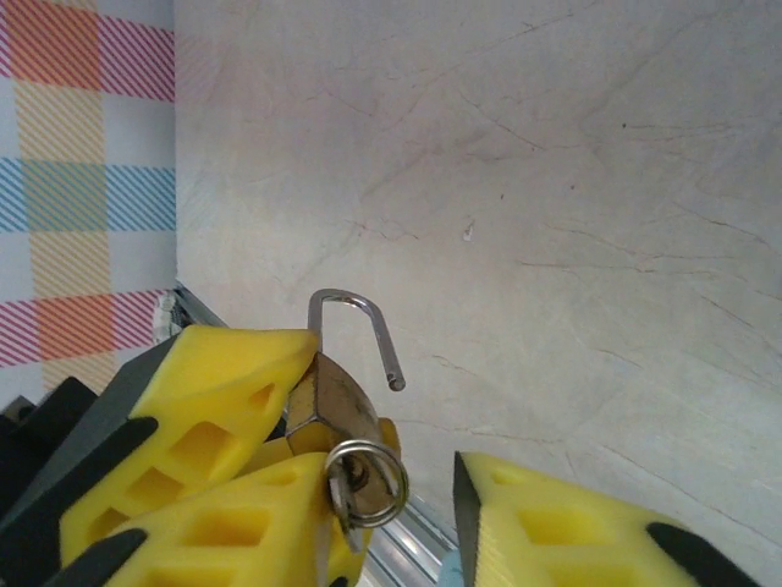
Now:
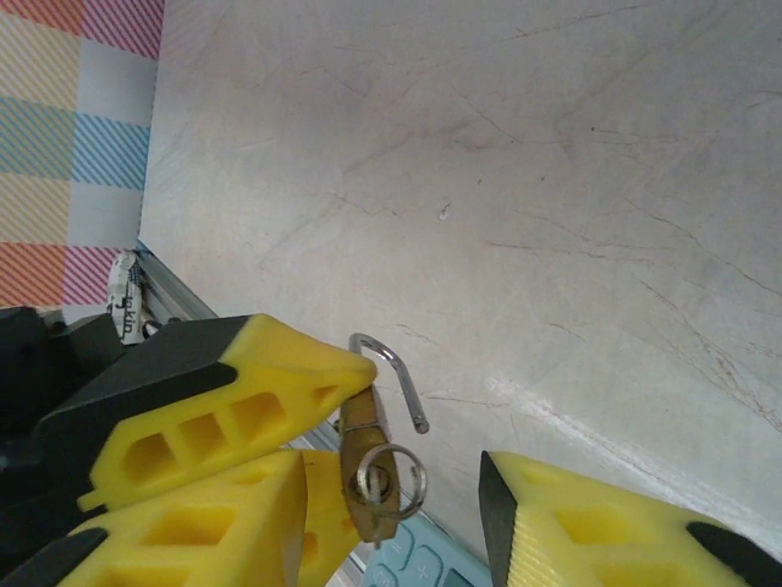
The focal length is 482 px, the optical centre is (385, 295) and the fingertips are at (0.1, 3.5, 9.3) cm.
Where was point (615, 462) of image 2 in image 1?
[696, 509]
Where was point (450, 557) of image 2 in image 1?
out of view
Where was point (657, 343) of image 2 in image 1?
[733, 368]
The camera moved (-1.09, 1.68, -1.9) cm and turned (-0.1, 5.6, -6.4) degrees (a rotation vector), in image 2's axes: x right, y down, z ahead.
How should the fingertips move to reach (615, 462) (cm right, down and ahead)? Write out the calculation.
Match in image 1: (696, 509)
Lens distortion: small
Without the rotation = (696, 509) rotated by (0.1, -5.6, 6.4) degrees = (609, 526)
Shift in y = 526 - 462 = 64 px
Pixels from centre = 526 - 295 = 231 px
Depth = (focal length × move down - pixels from centre × move ahead) / shift = (482 × 1.68 - 231 × (-1.9)) / 64 = (809.76 - (-438.9)) / 64 = 1248.66 / 64 = 19.5 cm
Right of the camera ≈ 9.4 cm
Down from the camera ≈ 6.9 cm
Offset = (right, down, depth) - fingertips = (9.4, 6.9, 19.5) - (0.1, 3.5, 9.3) = (9.3, 3.4, 10.2) cm
Between the fingers? no
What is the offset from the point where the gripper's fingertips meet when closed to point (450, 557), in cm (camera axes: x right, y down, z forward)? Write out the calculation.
Match in image 1: out of view, so can't triangulate
Depth by eye ≈ 24.5 cm
Right of the camera = (x - centre x) × depth / focal length = (450 - 385) × 24.5 / 482 = 3.3 cm
Down from the camera = (y - centre y) × depth / focal length = (557 - 295) × 24.5 / 482 = 13.3 cm
Offset = (right, down, depth) - fingertips = (3.3, 13.3, 24.5) - (0.1, 3.5, 9.3) = (3.2, 9.8, 15.2) cm
Between the fingers? no
